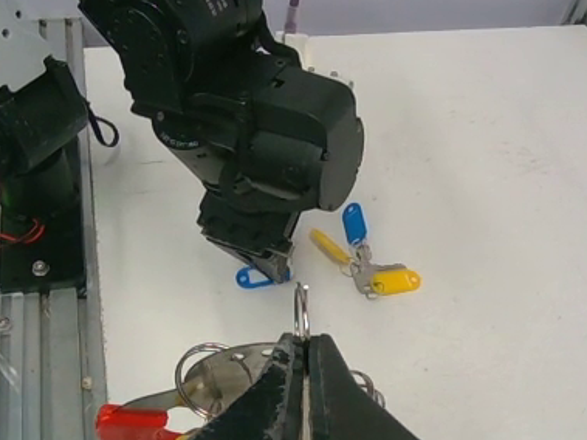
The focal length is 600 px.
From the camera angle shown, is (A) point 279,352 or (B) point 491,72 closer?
(A) point 279,352

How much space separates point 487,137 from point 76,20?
517mm

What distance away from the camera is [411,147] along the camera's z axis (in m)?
0.671

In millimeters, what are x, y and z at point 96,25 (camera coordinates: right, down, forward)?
(-101, -99, 322)

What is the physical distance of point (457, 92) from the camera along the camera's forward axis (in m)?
0.750

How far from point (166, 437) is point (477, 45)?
77.8cm

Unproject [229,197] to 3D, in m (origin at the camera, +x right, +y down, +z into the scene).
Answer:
(-0.042, -0.014, 0.408)

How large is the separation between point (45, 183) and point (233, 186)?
0.708 ft

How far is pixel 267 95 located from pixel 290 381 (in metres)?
0.236

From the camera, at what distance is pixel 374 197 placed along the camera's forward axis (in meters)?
0.616

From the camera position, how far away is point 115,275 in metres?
0.525

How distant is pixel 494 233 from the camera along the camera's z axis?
0.597m

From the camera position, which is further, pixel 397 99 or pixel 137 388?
pixel 397 99

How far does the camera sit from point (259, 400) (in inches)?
3.84

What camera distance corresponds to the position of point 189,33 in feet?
0.991

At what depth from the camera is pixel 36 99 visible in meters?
0.465

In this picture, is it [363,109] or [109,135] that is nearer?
[109,135]

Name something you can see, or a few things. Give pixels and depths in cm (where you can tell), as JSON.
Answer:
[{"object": "keyring", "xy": [216, 366]}, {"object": "red crescent", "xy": [135, 423], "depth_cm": 17.2}]
